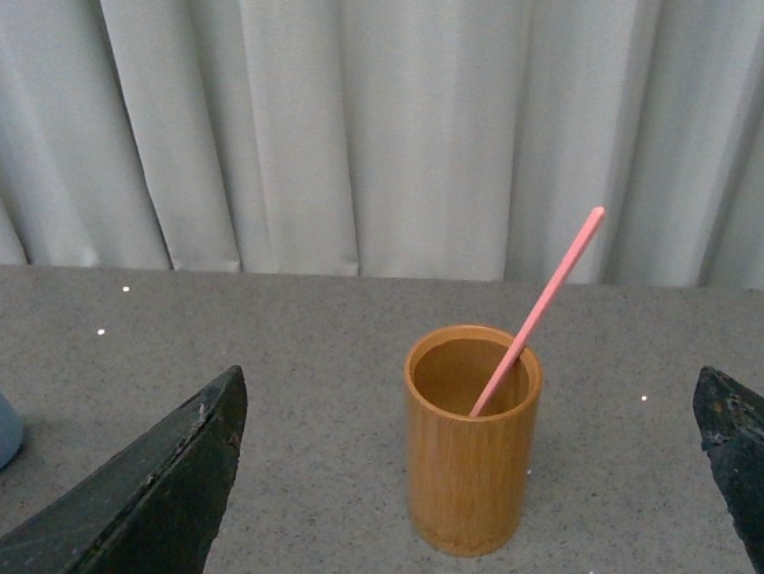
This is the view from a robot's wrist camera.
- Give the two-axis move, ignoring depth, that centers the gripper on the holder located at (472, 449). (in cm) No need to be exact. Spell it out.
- right by two centimetres, down by seventeen centimetres
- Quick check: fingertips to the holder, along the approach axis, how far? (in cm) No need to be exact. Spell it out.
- thirteen centimetres
